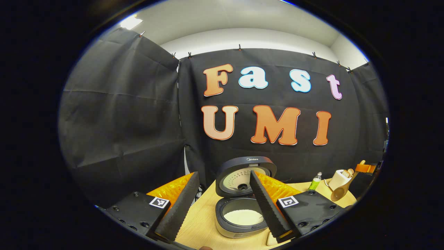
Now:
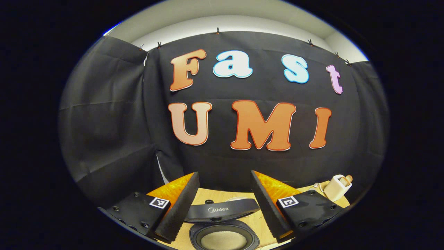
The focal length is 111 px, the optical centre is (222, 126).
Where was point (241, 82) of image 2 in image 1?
[259, 91]
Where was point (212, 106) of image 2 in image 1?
[238, 109]
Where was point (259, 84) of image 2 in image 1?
[272, 93]
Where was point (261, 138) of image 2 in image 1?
[274, 134]
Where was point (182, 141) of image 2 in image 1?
[210, 136]
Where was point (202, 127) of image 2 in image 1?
[229, 125]
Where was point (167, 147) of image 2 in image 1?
[194, 143]
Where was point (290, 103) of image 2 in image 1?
[295, 107]
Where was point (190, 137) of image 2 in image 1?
[218, 133]
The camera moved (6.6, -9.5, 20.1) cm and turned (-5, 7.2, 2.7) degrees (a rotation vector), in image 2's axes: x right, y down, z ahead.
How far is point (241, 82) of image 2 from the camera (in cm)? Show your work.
In image 1: (259, 91)
Lens distortion: too large to triangulate
Depth ~ 58.3 cm
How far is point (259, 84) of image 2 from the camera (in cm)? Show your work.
In image 1: (272, 93)
Lens distortion: too large to triangulate
Depth ~ 56.4 cm
